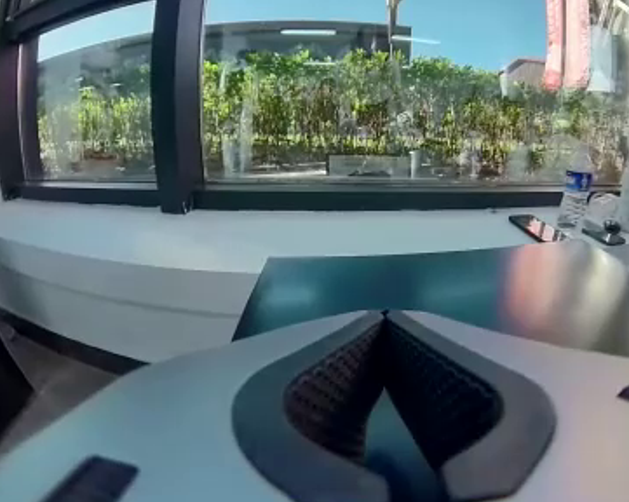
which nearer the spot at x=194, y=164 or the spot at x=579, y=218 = The spot at x=579, y=218
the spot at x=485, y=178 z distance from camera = 27.5 in
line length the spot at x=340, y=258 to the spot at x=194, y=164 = 24.4 in
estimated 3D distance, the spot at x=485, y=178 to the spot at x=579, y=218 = 13.2 in
